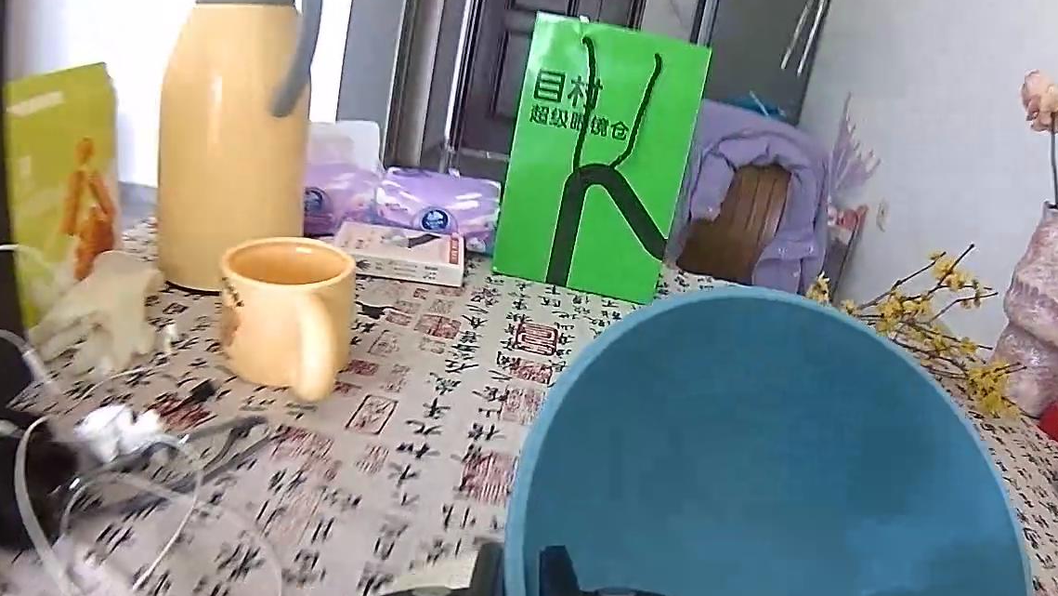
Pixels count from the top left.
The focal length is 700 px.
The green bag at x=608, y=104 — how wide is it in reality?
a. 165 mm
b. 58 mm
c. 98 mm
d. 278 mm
a
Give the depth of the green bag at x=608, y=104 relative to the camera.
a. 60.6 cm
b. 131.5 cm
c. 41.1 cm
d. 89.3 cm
a
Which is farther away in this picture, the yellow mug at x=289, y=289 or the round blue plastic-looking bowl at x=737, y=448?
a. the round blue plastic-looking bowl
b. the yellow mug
b
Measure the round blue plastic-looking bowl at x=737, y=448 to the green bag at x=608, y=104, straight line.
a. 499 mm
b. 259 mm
a
